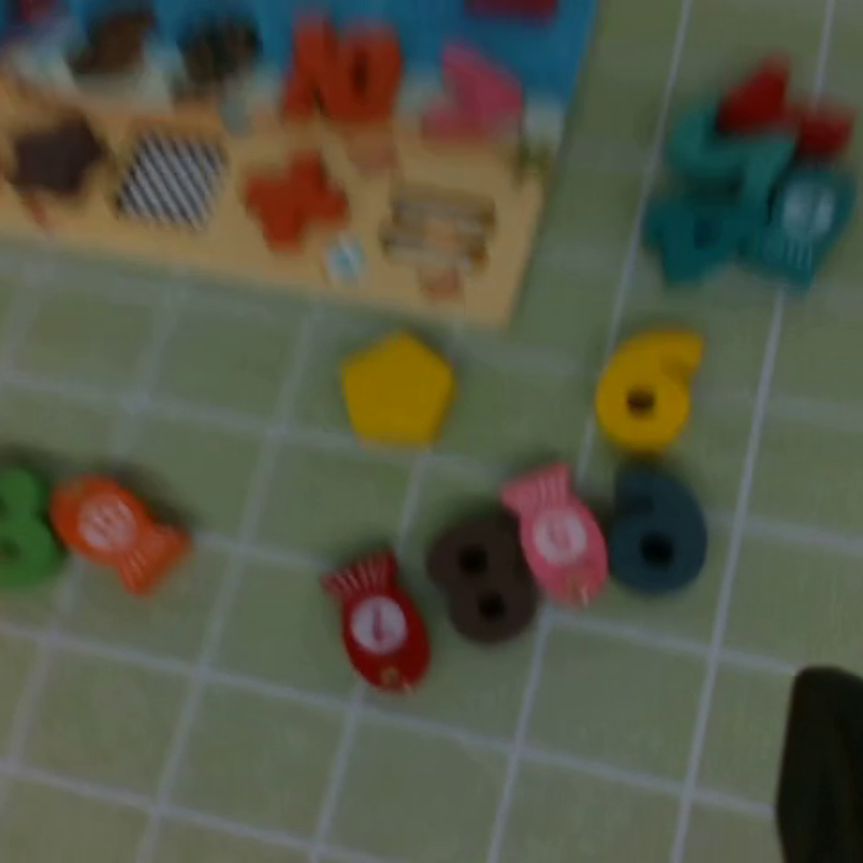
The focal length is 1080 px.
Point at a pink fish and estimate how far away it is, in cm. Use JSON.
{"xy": [560, 533], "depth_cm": 34.1}
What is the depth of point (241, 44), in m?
0.406
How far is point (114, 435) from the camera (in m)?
0.374
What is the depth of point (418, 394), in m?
0.354
